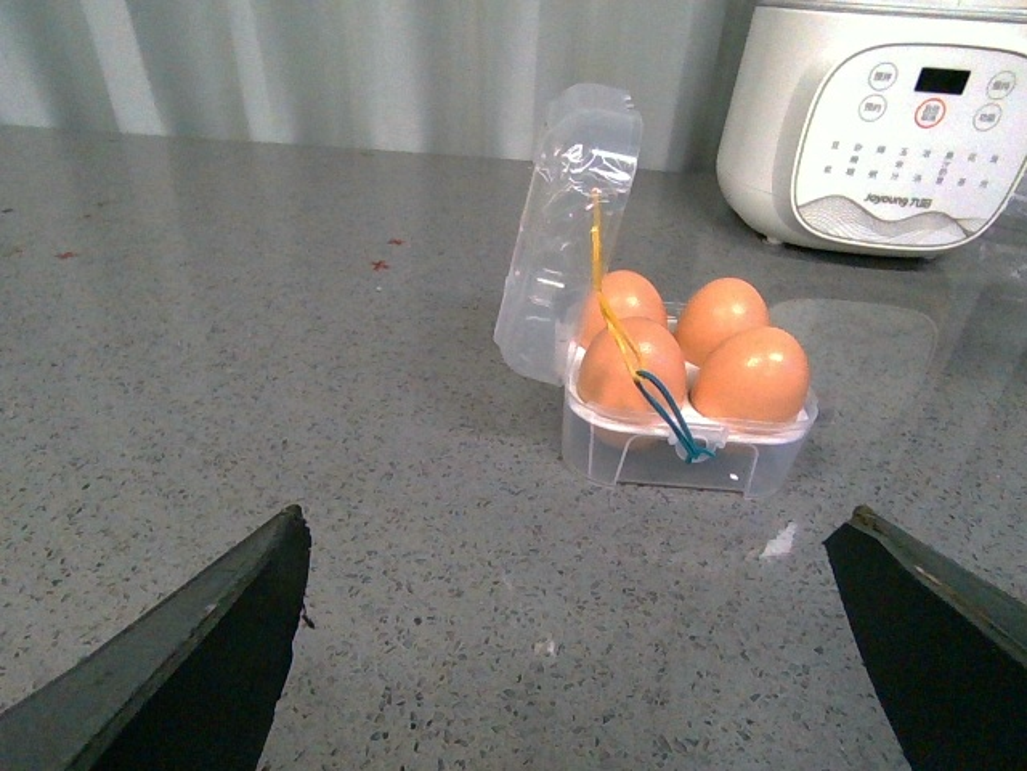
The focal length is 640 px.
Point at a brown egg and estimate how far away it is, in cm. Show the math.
Location: (755, 378)
Endpoints: (700, 369), (809, 377)
Apparent size = sqrt((809 - 700)^2 + (377 - 369)^2) = 109 px
Physical size ≈ 3.9 cm
Distance = focal length * physical size / apparent size = 640 * 3.9 / 109 = 22.9 cm
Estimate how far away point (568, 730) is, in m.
0.17
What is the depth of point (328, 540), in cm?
22.5
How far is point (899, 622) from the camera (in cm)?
8.6
